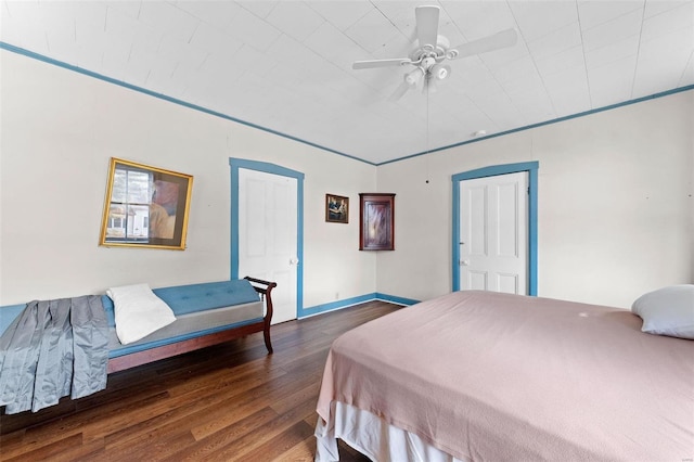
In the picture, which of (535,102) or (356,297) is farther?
(356,297)

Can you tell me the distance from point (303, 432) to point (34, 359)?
1.65 m

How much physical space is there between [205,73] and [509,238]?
3.97m

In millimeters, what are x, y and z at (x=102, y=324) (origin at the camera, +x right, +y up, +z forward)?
(-1710, -656, 1854)

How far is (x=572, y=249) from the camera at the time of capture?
3.15m

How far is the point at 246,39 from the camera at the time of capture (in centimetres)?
196

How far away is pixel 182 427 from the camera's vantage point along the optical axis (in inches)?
67.5

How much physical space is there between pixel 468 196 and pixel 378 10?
293 cm

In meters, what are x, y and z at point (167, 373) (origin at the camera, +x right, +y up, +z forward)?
(-1.60, -1.27, 2.36)

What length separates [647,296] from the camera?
1.73 m

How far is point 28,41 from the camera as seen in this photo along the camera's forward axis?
202 cm

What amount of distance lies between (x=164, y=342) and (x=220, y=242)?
130 centimetres

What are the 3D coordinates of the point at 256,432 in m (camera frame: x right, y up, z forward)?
(-0.58, -1.28, 1.69)

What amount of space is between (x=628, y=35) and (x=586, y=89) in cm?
79

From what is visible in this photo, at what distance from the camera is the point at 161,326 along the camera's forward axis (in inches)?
81.7

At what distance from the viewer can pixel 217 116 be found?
3.17 meters

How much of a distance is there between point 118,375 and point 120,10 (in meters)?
2.81

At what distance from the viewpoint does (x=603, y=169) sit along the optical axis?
2971 millimetres

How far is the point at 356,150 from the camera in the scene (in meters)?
4.44

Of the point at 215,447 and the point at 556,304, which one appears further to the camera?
the point at 556,304

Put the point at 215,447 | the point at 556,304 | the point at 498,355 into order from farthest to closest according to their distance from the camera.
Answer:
the point at 556,304, the point at 215,447, the point at 498,355

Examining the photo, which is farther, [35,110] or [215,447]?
[35,110]

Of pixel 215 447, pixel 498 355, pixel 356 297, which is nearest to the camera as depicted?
pixel 498 355
